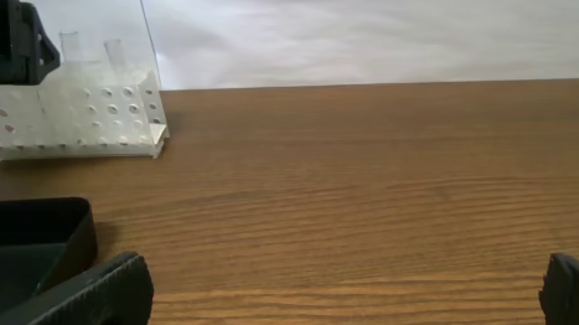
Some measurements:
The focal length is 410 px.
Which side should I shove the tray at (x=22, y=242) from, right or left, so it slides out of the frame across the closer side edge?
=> Right.
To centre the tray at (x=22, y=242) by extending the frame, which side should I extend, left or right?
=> Left.
